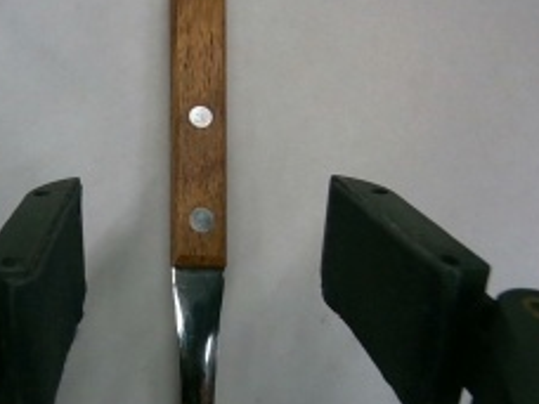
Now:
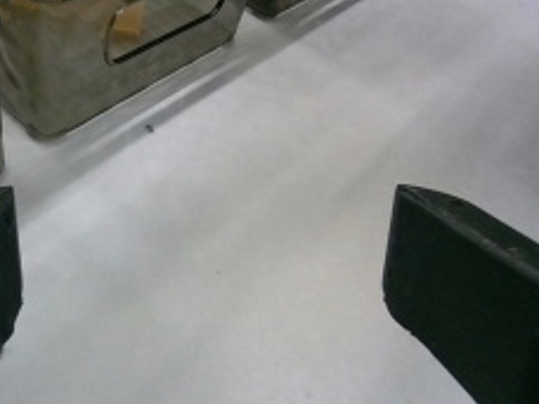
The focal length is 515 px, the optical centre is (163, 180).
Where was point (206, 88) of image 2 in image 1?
out of view
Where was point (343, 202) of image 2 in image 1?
[384, 11]
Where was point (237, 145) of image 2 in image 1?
out of view
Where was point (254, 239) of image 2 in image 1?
[247, 86]
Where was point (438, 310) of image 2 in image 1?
on the gripper
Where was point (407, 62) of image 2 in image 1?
out of view
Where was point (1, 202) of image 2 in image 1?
on the gripper
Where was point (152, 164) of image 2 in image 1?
out of view
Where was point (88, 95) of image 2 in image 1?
out of view
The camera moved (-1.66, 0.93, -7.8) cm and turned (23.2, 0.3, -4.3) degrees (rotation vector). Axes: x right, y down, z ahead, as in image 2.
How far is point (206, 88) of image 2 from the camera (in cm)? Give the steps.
Match in image 1: out of view, so can't triangulate
Depth by eye ~ 28.3 cm
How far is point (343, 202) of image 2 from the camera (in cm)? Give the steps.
Match in image 1: (384, 11)
Lens distortion: small
With the camera's turn undone = (384, 11) rotated by (-23.2, -0.3, 4.3) degrees = (376, 241)
Parallax in y = 241 - 202 = 39 px
Pixels from centre = 241 - 180 = 61 px
Depth = (focal length * move down - pixels from centre * move ahead) / parallax = (515 * 0.93 - 61 * (-7.8)) / 39 = (478.95 - (-475.8)) / 39 = 954.75 / 39 = 24.5 cm
